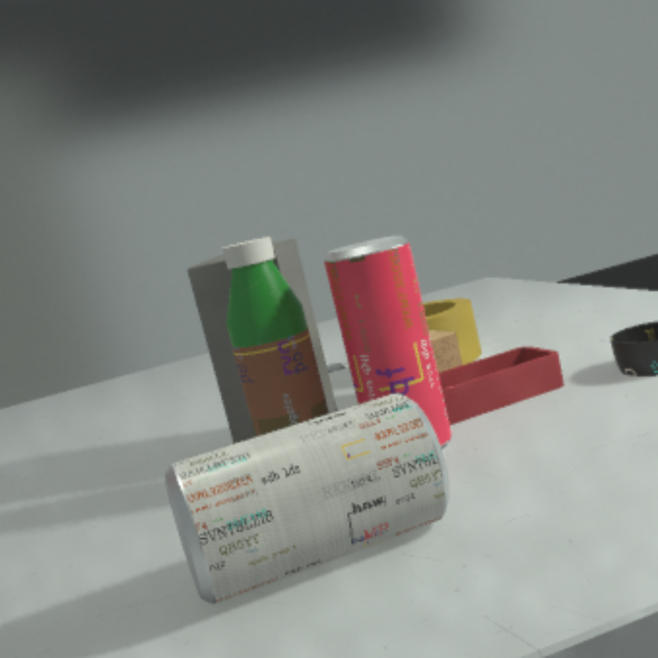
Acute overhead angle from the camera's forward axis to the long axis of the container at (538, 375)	74°
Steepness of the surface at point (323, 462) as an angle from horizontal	52°
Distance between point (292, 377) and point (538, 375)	18.2 cm
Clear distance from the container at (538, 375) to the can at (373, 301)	1.5 cm
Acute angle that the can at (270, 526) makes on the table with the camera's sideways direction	17°
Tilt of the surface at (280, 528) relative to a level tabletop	90°
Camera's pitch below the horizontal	8°
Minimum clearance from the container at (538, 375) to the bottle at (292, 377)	6.9 cm
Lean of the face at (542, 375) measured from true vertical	0°
